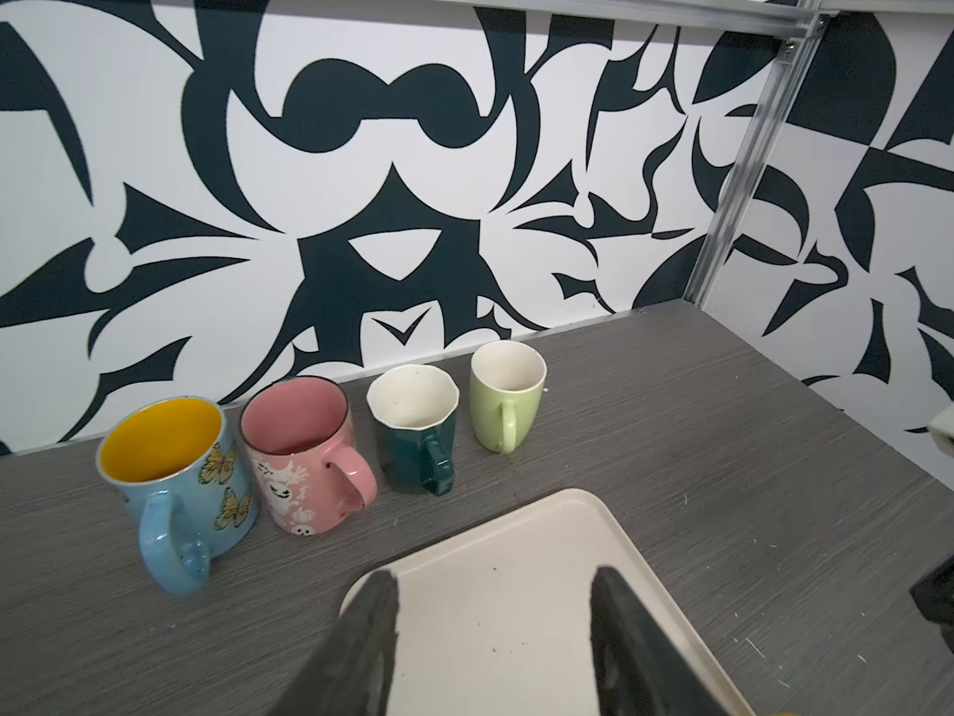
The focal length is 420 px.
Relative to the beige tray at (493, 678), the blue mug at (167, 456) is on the left in the image.
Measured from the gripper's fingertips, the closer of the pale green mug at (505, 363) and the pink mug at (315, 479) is the pink mug.
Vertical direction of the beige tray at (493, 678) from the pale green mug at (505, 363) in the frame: down
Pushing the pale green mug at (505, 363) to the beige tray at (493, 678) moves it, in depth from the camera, closer
